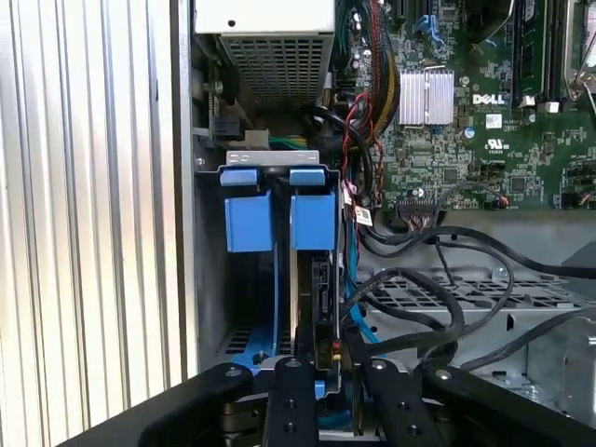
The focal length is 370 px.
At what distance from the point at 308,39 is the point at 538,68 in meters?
0.213

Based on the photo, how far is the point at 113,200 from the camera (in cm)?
33.0

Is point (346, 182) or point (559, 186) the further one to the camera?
point (559, 186)

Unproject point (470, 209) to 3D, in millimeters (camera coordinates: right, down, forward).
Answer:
(148, -16, 313)

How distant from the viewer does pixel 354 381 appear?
11.3 centimetres

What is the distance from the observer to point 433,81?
0.298 meters

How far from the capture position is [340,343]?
6.99 inches

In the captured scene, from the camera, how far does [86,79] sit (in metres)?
0.322

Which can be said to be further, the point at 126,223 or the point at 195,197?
the point at 126,223

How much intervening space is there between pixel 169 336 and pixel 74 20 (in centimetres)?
29.3

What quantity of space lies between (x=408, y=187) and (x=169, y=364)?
268 millimetres

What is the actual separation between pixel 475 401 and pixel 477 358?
0.164m

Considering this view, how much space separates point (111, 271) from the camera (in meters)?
0.334

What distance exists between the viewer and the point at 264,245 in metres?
0.177

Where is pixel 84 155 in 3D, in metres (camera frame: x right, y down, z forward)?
(-0.190, -0.065, 0.326)

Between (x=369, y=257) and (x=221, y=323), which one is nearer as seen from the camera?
(x=221, y=323)

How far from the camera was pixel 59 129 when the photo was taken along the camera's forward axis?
1.062ft

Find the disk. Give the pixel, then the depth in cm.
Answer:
(322, 285), 18.4 cm

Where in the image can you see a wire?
(420, 316)
